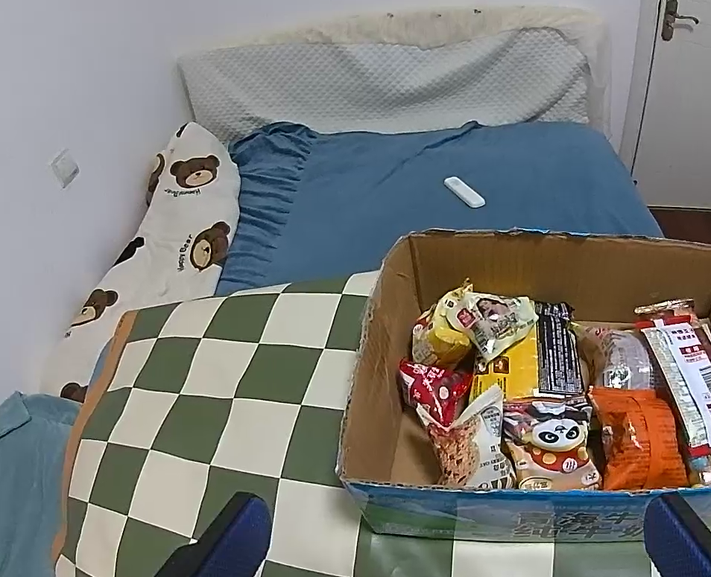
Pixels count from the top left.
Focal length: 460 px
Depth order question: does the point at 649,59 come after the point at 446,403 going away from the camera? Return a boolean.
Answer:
True
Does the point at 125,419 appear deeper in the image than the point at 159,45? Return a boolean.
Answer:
False
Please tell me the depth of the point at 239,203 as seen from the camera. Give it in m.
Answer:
~1.4 m.
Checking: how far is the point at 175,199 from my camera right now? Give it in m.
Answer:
~1.2 m.
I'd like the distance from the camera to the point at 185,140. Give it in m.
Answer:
~1.3 m.
